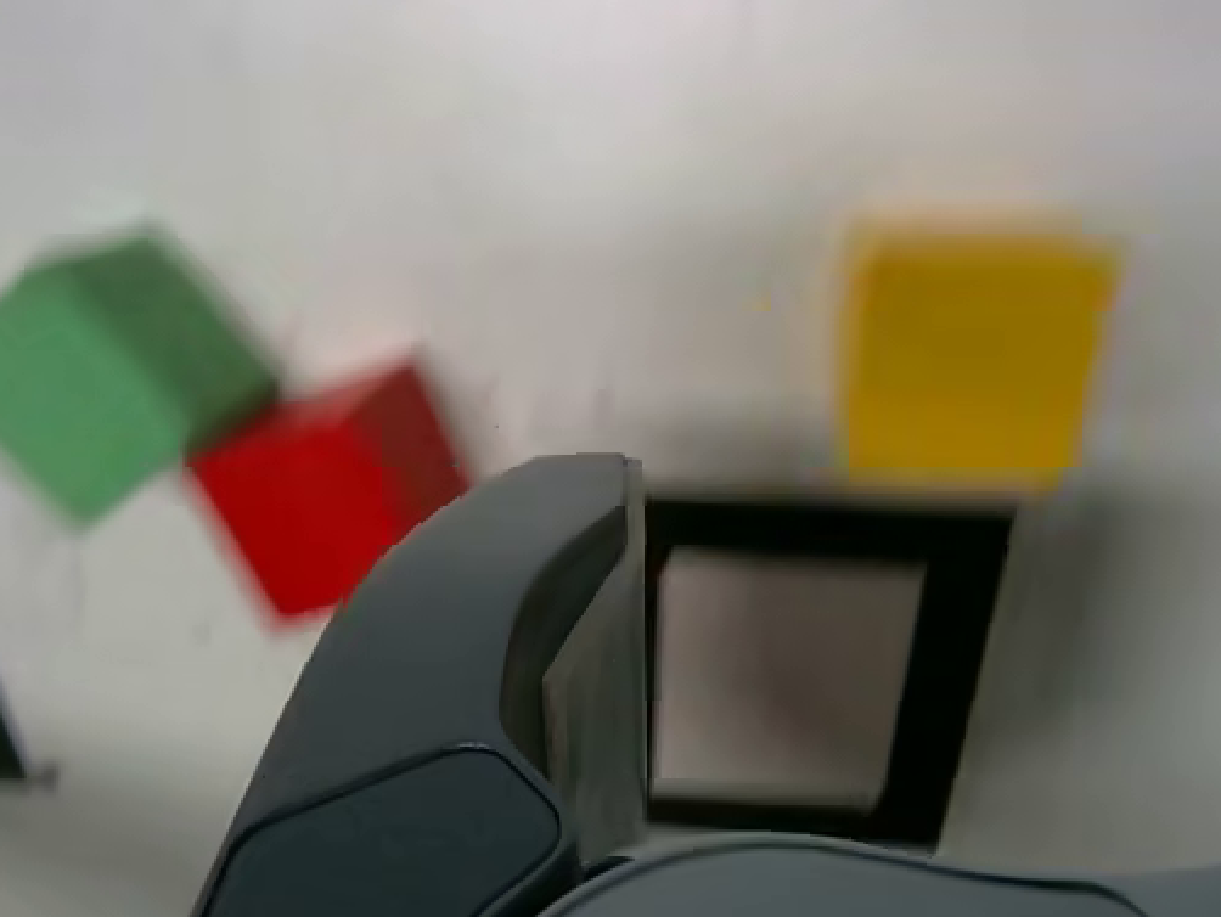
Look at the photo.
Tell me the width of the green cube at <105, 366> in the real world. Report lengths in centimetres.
5.2
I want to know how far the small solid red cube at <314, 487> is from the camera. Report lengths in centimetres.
19.1
